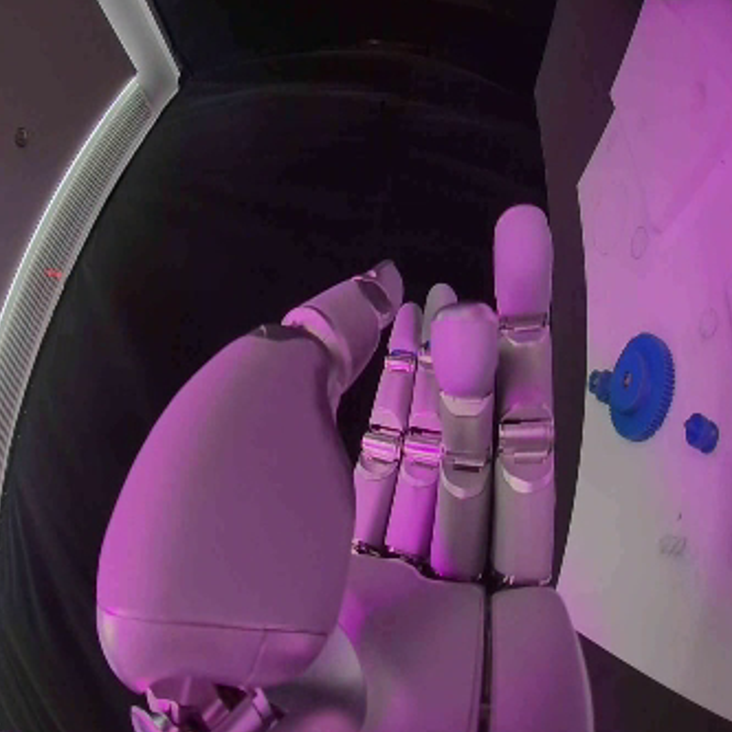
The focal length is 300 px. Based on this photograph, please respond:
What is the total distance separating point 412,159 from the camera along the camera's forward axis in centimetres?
72.1

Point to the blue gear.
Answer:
(638,385)

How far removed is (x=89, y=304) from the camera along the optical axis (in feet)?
2.547

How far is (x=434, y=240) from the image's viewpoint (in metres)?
0.636

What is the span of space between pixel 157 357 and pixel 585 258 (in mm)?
891

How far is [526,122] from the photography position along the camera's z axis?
0.723 meters

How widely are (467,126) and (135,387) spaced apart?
1109mm

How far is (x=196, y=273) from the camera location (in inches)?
28.01

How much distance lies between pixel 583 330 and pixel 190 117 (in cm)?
150.8

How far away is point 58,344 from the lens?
0.757 meters

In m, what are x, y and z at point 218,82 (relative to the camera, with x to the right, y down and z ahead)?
(-0.657, -1.098, 1.053)

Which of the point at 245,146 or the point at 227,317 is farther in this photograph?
the point at 245,146

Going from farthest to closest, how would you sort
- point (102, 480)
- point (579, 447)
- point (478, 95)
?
point (478, 95) > point (102, 480) > point (579, 447)

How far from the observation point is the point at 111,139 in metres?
0.917

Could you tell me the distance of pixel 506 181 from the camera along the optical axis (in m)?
0.666

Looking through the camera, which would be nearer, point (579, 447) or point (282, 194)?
point (579, 447)

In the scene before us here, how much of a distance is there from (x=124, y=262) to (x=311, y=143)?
72.4 centimetres

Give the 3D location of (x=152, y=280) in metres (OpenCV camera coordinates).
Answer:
(-0.644, -0.219, 0.740)
